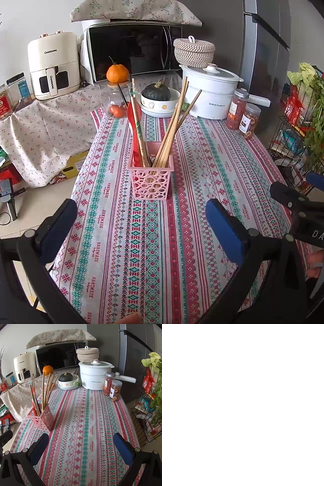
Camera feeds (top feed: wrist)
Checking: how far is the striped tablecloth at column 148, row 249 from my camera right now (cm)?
24.0
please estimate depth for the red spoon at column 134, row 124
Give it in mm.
263
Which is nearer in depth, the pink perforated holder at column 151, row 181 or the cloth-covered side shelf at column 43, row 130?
pink perforated holder
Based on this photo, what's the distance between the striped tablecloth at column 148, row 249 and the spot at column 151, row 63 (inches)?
28.0
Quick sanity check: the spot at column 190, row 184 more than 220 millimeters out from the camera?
yes
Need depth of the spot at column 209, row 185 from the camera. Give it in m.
0.351
